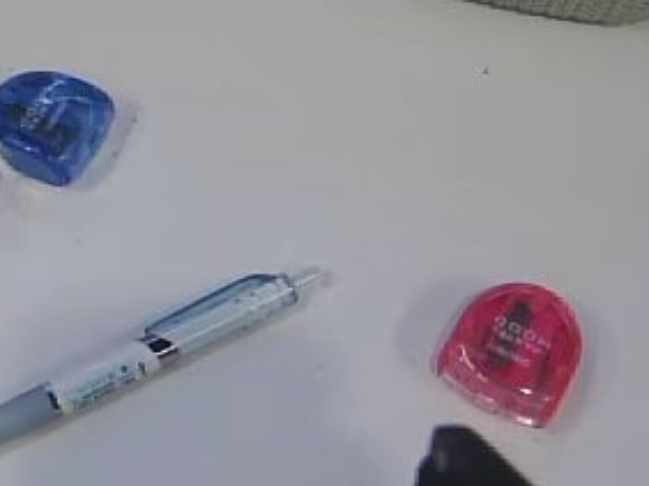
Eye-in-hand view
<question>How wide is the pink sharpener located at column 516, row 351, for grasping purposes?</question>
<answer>roughly 3.9 centimeters</answer>
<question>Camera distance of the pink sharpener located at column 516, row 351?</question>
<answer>roughly 33.8 centimeters</answer>
